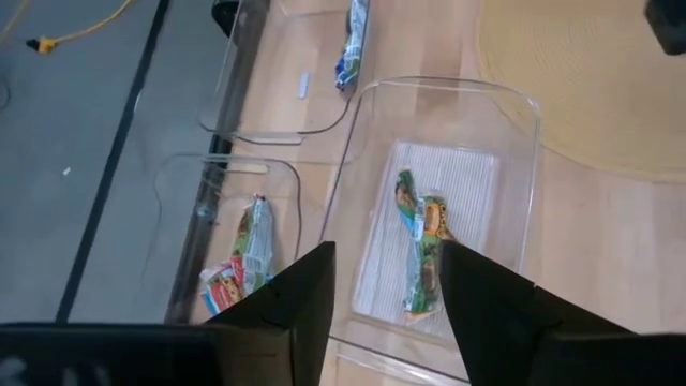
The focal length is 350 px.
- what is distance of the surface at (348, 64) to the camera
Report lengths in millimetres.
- 428 millimetres
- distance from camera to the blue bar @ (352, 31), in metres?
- 0.440 metres
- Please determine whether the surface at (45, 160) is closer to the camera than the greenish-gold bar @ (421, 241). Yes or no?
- no
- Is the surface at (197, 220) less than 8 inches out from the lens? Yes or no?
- no
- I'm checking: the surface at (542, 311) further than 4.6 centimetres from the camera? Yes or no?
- yes
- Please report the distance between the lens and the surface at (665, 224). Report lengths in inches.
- 12.3 inches
